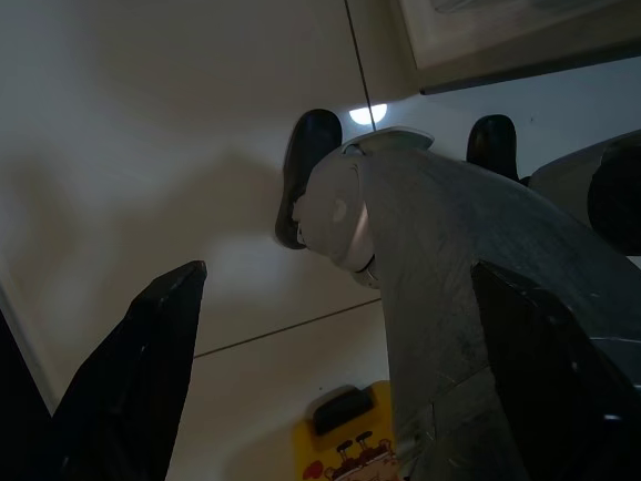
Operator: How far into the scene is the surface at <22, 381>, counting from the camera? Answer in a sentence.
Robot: The camera depth at the surface at <22, 381> is 567 millimetres.
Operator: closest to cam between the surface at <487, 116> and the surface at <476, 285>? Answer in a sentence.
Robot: Measured from the camera, the closer of the surface at <487, 116> and the surface at <476, 285> is the surface at <476, 285>.
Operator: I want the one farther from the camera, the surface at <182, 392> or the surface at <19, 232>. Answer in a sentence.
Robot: Of the surface at <182, 392> and the surface at <19, 232>, the one with the larger depth is the surface at <19, 232>.
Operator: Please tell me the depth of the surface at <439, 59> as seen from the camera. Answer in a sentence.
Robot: The depth of the surface at <439, 59> is 451 millimetres.
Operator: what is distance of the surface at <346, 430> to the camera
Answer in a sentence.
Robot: The surface at <346, 430> sits 612 millimetres from the camera.
